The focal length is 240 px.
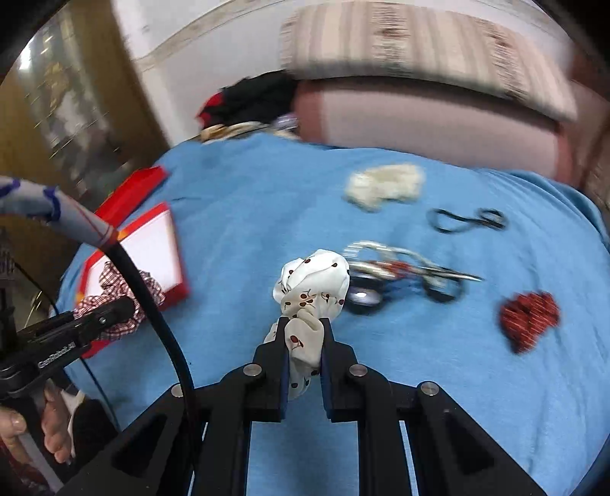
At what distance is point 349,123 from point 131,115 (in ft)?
3.362

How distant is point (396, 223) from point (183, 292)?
0.295 meters

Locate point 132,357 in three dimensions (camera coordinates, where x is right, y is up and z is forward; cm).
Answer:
(-22.5, -12.7, 23.2)

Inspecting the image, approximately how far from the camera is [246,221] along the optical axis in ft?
1.141

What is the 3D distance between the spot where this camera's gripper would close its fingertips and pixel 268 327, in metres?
0.120

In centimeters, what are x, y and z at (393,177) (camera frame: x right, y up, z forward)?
(13.4, 12.3, 30.6)

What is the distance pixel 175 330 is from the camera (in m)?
0.251

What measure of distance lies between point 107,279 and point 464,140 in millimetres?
633

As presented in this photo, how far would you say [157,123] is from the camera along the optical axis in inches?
33.38

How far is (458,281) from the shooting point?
0.224m

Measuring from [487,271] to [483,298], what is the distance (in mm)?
40

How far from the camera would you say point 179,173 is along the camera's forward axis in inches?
19.79

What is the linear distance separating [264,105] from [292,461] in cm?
77.0

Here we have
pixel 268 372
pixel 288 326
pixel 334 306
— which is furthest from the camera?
pixel 334 306

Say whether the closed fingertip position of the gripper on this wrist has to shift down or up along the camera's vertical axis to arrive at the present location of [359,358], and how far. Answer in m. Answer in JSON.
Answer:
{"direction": "down", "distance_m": 0.054}

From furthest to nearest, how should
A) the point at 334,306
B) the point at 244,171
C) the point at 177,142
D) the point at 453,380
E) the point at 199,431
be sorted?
the point at 177,142 > the point at 244,171 > the point at 453,380 > the point at 334,306 > the point at 199,431

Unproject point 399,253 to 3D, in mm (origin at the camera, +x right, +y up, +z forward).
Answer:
(118, 11, 264)

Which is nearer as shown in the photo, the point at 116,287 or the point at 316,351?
the point at 316,351

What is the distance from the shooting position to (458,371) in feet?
0.549

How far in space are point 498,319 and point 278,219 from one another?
320mm

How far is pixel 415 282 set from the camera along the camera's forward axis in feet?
0.776

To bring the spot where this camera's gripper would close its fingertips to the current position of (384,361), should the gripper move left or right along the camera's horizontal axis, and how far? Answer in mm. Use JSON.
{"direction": "right", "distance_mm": 77}

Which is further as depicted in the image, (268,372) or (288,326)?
(288,326)

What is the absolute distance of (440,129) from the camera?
0.376m

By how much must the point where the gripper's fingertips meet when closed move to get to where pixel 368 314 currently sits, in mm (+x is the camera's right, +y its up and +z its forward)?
(67, -17, 99)

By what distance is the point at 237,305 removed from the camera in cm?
26.1

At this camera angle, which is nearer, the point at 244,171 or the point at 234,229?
the point at 234,229
